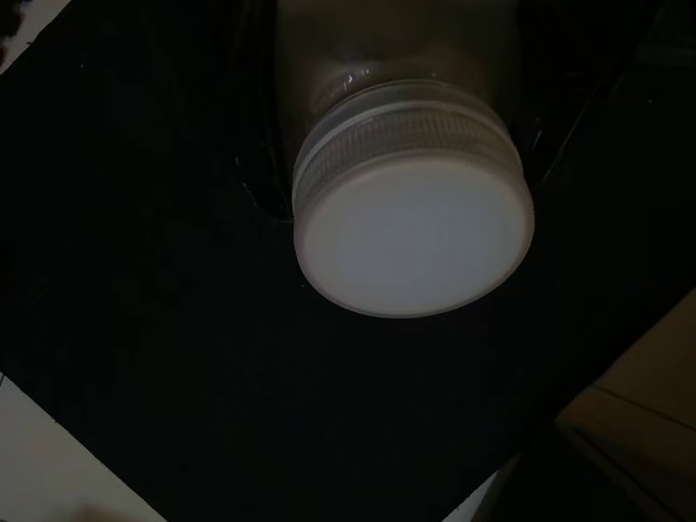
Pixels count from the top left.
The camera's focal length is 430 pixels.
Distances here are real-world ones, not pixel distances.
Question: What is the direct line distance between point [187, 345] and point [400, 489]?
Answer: 40.6 cm

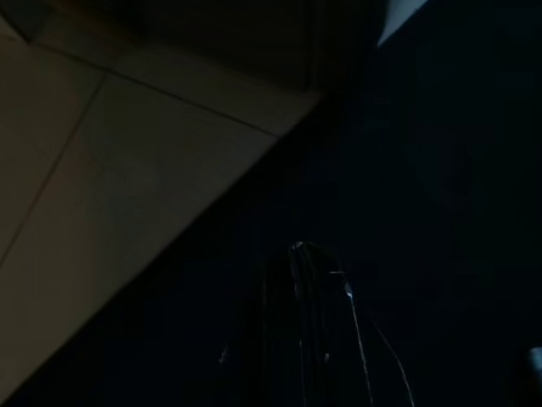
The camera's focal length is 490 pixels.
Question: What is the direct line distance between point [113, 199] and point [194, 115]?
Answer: 18.1 cm

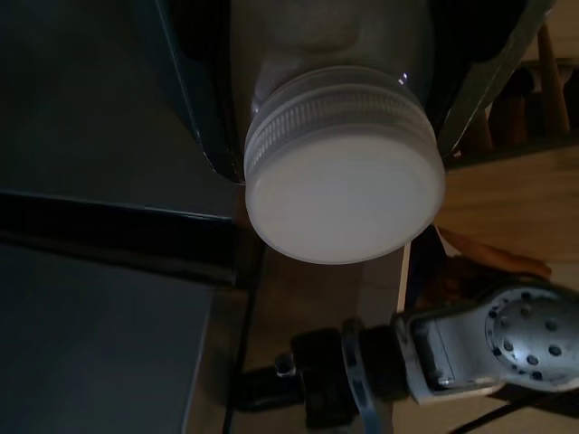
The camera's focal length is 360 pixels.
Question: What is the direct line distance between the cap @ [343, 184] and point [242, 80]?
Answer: 2.9 cm

